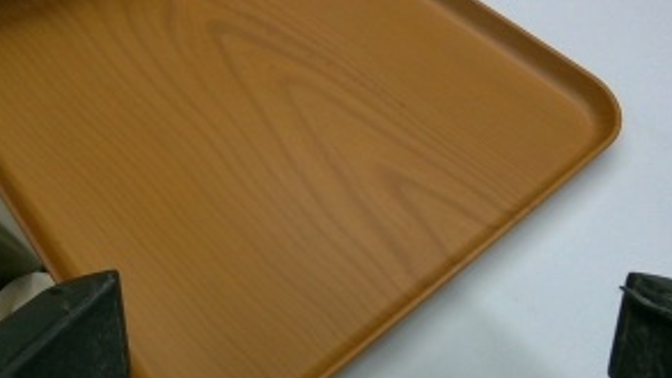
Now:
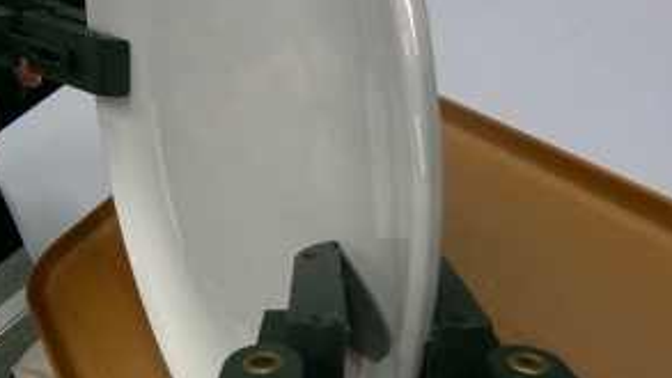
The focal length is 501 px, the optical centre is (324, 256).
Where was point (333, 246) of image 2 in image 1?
out of view
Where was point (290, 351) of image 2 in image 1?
on the gripper
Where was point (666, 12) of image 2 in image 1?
out of view
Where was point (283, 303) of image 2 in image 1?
out of view
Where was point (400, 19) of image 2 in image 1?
out of view
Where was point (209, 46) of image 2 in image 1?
out of view
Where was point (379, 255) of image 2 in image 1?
out of view
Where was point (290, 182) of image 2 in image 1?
out of view
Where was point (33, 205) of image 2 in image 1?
out of view
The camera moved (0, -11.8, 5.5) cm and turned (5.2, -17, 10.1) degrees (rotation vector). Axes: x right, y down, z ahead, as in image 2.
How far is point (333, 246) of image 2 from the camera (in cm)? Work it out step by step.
Match in image 1: out of view, so can't triangulate
Estimated depth: about 10.6 cm
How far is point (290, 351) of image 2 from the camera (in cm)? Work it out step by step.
Match in image 1: it moves with the camera, so can't triangulate
Estimated depth: about 7.2 cm
